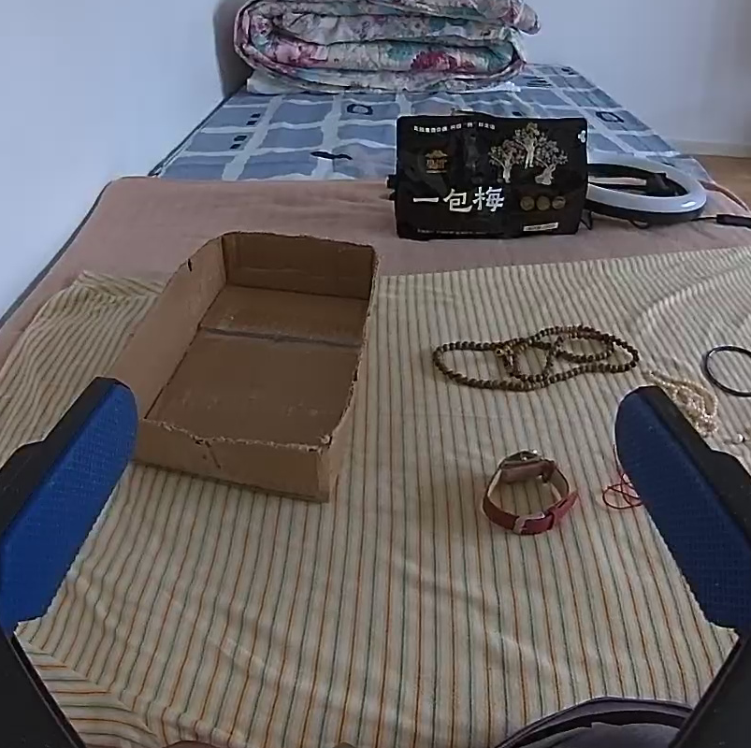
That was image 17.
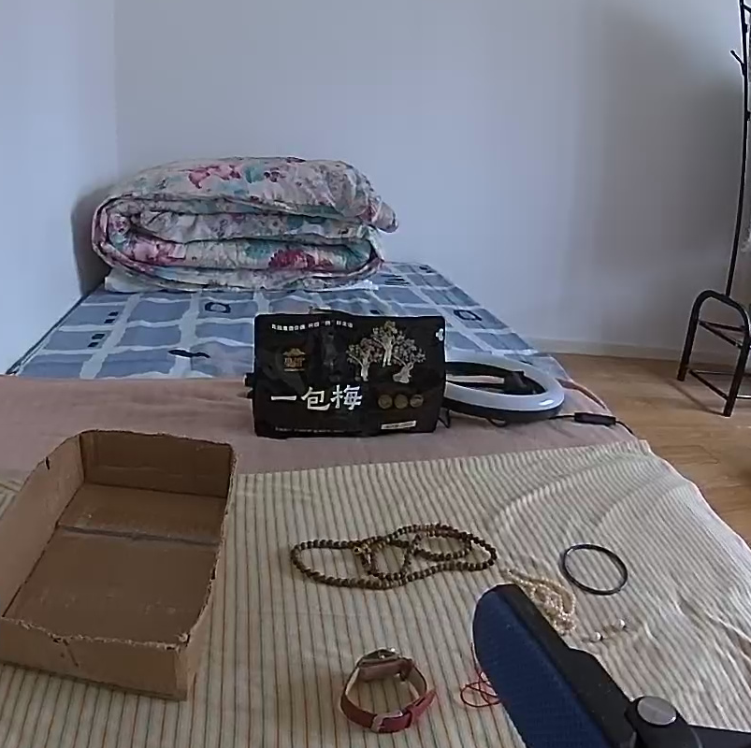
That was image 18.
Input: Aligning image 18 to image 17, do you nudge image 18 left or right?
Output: Right
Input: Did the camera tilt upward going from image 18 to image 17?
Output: No
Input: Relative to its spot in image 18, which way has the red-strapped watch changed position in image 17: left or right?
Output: Right
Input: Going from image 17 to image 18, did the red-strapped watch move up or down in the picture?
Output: Down
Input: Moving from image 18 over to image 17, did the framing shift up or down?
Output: Down
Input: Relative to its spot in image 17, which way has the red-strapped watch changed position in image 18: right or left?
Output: Left
